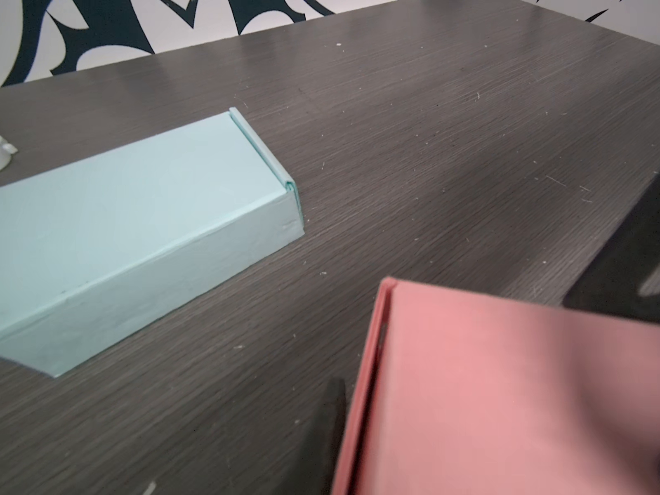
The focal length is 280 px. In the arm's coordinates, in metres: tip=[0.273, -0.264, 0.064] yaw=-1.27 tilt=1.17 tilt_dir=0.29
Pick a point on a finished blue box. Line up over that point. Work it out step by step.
Finished blue box: at (129, 223)
Going straight down, the gripper lands at: (360, 423)
Gap right in the picture ≈ -0.125 m
Gap up in the picture ≈ 0.081 m
Picture right, in the arm's axes = (cos(yaw), sin(yaw)) = (cos(-1.27), sin(-1.27)) = (0.296, -0.955)
Picture up, in the arm's axes = (-sin(yaw), cos(yaw)) = (0.955, 0.296)
Move = gap right · picture right + gap up · picture up = -0.125 · (0.296, -0.955) + 0.081 · (0.955, 0.296) = (0.040, 0.143) m
Goal = tip + move = (0.273, -0.264) + (0.040, 0.143) = (0.313, -0.121) m
Distance to move = √(0.040² + 0.143²) = 0.148 m
Lined up before the move (within 0.02 m)? 0.148 ≥ 0.02, so no
